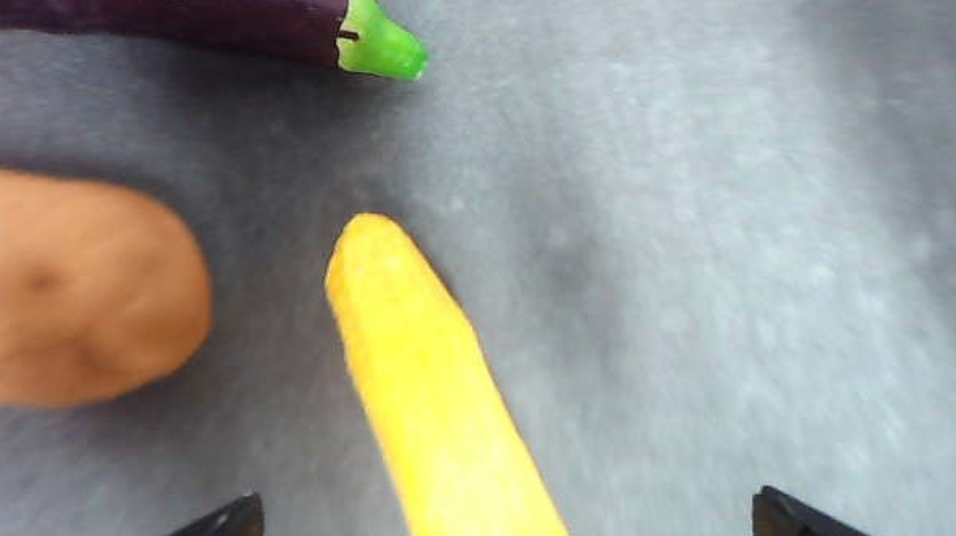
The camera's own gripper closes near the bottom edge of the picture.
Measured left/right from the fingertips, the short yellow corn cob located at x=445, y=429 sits 1.8 centimeters to the left.
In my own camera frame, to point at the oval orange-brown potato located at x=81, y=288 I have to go up.
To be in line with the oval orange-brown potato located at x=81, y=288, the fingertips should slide 10.5 centimeters to the left.
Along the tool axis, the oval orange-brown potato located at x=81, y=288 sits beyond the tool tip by 5.9 centimeters.
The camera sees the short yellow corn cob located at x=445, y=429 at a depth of 20.9 centimeters.
